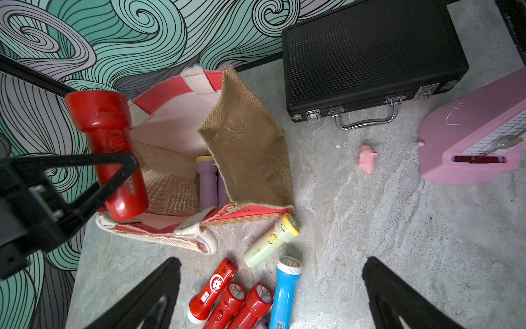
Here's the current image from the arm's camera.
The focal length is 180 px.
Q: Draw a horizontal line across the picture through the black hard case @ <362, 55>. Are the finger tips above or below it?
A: Below.
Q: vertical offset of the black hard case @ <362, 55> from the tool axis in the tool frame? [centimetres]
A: Up 10.1 cm.
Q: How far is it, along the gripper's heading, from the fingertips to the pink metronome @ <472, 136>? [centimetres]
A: 15.6 cm.
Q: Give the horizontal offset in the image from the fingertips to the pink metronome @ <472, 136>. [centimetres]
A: Right 25.1 cm.
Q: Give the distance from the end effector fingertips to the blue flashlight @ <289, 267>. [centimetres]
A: 26.5 cm.
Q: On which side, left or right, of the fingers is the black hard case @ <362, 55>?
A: Right.
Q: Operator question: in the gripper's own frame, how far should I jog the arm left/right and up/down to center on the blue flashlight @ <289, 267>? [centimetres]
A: Right 3.8 cm, down 21.3 cm.
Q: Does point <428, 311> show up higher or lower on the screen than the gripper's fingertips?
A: Lower.
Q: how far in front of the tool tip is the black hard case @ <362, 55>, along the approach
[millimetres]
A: 343 mm.
